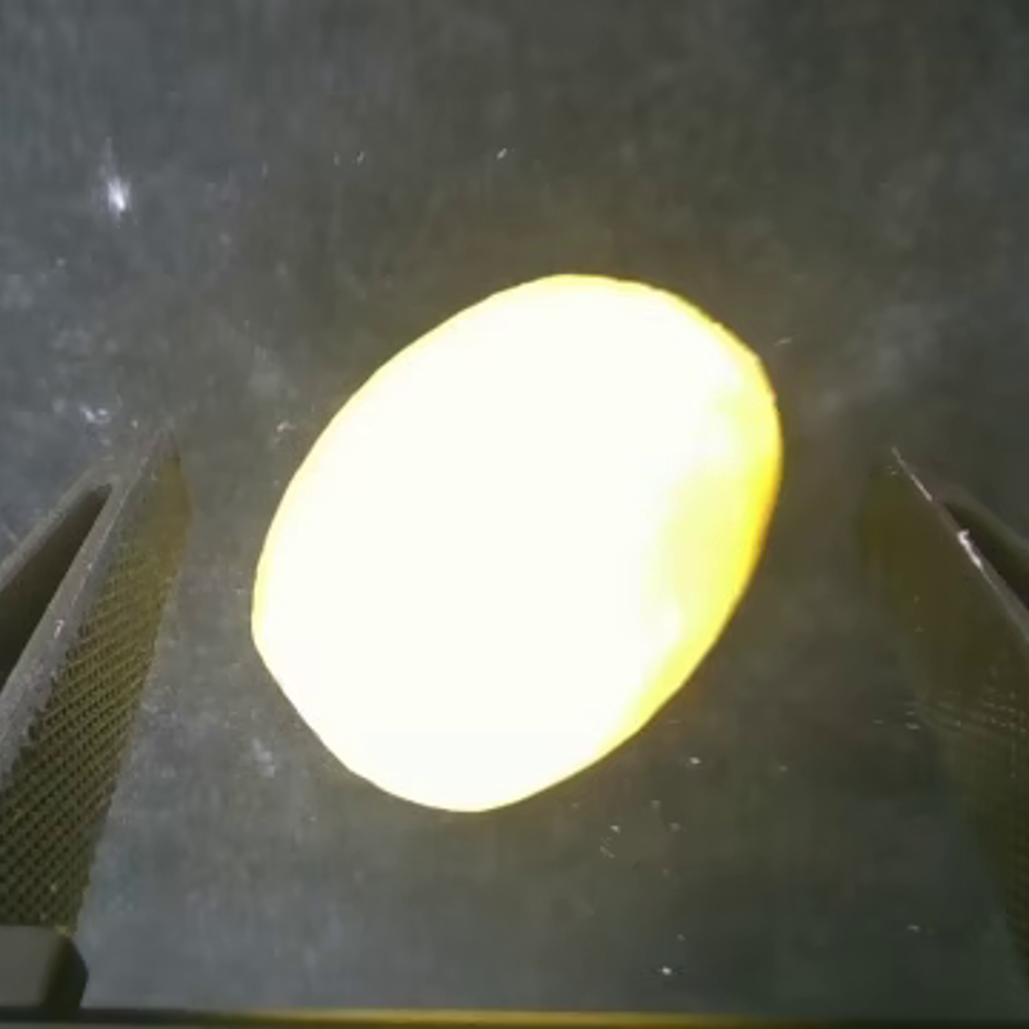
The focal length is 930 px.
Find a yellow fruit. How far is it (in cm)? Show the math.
Location: (510, 553)
Endpoints: (322, 736), (727, 331)
Size in the image = sqrt((727 - 322)^2 + (736 - 331)^2) = 573 px
True size: about 7.8 cm
Depth = focal length * true size / size in the image = 930 * 7.8 / 573 = 12.7 cm
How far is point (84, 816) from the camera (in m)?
0.09
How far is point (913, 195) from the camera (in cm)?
14.4
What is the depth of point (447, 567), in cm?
11.9
